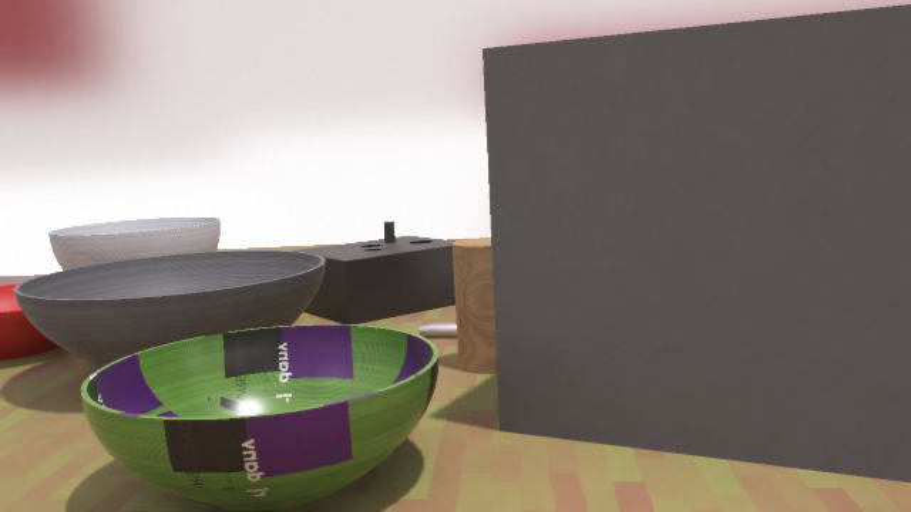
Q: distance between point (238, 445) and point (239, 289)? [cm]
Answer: 15.2
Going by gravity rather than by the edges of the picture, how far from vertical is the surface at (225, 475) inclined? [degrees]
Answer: 33
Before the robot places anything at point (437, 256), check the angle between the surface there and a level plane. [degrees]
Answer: 89
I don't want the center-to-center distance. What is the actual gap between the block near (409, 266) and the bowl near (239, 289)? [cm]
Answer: 4.0
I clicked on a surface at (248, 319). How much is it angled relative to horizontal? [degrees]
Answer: 56
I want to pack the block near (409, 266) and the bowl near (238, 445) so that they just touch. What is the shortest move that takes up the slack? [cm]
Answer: 17.8
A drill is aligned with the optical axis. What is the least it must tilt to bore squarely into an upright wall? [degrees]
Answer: 8
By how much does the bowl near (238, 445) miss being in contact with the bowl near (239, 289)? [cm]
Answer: 3.7
